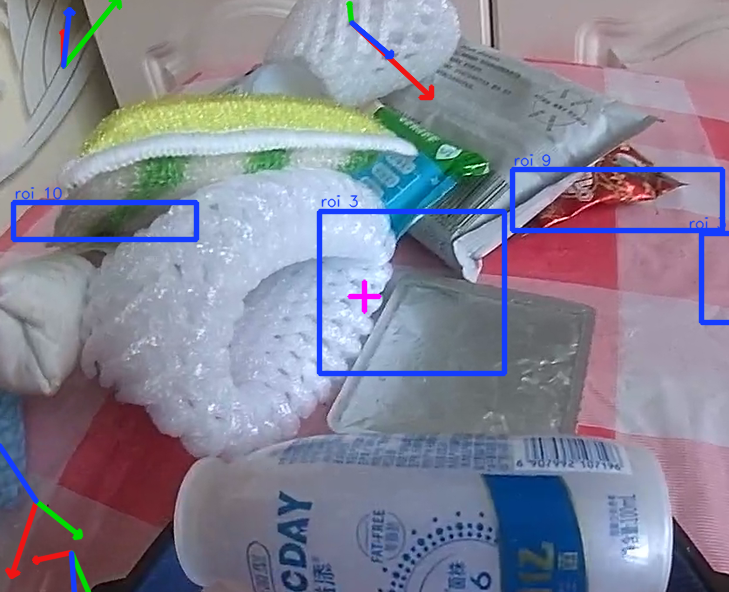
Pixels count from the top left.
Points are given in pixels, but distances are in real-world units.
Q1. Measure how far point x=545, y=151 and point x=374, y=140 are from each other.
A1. Approximately 2.2 inches.

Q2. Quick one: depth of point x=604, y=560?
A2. Approximately 2.8 inches.

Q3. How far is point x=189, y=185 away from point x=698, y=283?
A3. Approximately 6.1 inches.

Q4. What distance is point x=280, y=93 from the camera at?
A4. Approximately 7.7 inches.

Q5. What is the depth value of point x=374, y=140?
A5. Approximately 5.8 inches.

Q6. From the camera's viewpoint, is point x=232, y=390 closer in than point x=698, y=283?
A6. Yes.

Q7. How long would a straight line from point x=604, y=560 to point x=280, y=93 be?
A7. Approximately 7.3 inches.

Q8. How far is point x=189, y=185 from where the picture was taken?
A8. Approximately 4.8 inches.

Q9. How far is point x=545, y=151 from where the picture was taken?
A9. Approximately 6.3 inches.

